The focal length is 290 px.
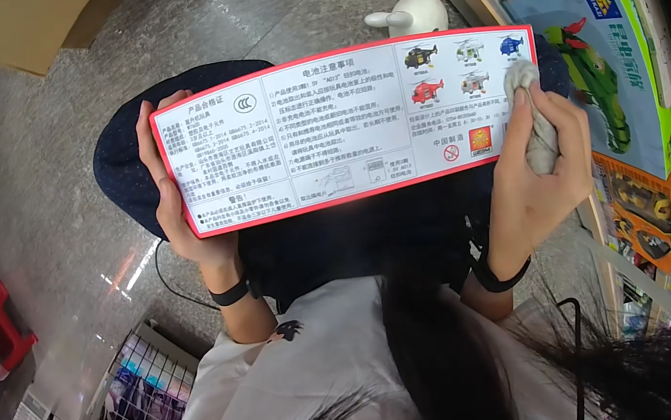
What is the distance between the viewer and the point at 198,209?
196mm

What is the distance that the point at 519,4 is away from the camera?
0.878 feet

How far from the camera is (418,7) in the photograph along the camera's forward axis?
337 millimetres

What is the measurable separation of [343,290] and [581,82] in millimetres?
447

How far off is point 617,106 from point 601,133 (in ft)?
0.308

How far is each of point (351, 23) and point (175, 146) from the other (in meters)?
0.395

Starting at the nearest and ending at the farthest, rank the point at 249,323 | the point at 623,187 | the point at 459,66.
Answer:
the point at 459,66 < the point at 249,323 < the point at 623,187

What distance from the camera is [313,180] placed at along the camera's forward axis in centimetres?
19.1

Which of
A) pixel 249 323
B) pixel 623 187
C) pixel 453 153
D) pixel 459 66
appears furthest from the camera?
pixel 623 187

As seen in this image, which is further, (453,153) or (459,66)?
(453,153)

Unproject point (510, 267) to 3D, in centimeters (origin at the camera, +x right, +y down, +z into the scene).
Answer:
(14.2, 5.1, 20.7)

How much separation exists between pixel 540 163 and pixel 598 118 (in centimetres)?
33.2

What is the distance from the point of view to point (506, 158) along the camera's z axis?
0.172 metres

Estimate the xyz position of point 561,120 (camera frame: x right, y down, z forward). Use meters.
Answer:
(0.143, -0.052, 0.137)

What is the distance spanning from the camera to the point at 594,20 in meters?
0.175

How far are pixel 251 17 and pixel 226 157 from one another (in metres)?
0.381

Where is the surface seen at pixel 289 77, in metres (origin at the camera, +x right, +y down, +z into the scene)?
(-0.028, -0.078, 0.161)

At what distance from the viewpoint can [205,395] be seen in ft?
0.712

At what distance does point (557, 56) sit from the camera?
0.243 metres

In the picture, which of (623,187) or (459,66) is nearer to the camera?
(459,66)

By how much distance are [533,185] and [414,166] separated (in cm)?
8.4

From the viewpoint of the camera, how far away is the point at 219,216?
0.651 feet
